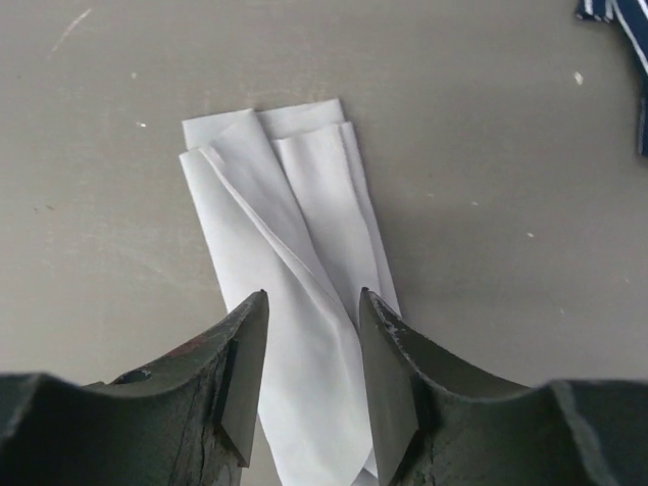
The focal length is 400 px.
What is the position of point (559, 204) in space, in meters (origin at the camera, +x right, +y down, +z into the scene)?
(0.099, -0.016, 0.166)

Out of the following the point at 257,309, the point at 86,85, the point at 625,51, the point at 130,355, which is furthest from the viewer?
the point at 130,355

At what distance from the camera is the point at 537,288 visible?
17.7cm

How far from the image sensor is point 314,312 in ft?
0.626

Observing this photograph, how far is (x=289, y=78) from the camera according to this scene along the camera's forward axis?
0.554 feet

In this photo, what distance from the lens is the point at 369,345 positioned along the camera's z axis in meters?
0.118

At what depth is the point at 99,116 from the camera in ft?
0.610

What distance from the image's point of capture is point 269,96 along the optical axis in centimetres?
17.2

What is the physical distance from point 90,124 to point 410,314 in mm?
176

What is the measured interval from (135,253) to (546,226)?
194 mm

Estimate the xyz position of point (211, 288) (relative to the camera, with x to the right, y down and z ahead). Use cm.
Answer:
(-5.6, 2.3, 20.0)

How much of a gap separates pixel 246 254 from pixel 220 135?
0.055 meters

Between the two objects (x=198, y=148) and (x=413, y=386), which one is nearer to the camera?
(x=413, y=386)

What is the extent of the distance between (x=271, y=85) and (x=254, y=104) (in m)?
0.011

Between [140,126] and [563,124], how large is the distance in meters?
0.183

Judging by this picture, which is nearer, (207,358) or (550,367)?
(207,358)

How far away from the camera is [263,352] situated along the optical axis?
13.7 cm

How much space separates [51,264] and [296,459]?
6.60 inches

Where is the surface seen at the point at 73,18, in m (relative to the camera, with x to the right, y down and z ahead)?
(-0.111, -0.099, 0.176)

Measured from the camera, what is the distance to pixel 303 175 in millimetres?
175

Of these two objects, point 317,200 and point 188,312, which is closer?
point 317,200

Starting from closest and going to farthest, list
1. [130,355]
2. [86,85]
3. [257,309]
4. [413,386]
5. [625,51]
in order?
[413,386] < [257,309] < [625,51] < [86,85] < [130,355]

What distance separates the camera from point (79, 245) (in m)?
0.206
